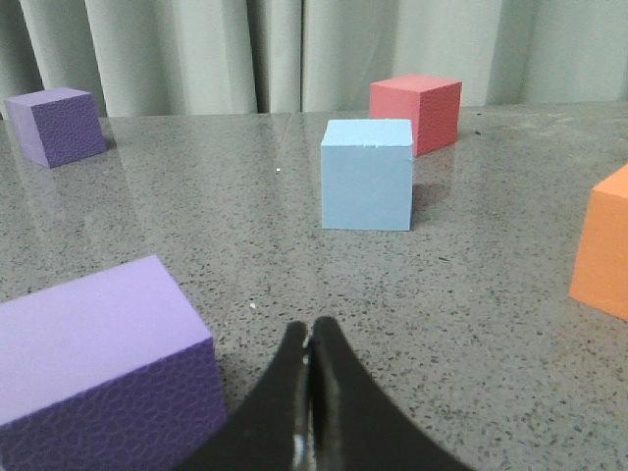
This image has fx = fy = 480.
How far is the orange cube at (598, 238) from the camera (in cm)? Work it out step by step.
Actual size ≈ 6.3 cm
Endpoints: (598, 183), (598, 308)
Apparent size = 308 - 183 = 125 px
Depth = focal length · actual size / apparent size = 480 · 6.3 / 125 = 24.2 cm
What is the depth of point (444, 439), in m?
0.182
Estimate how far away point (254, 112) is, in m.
0.630
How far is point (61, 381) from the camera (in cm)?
13.6
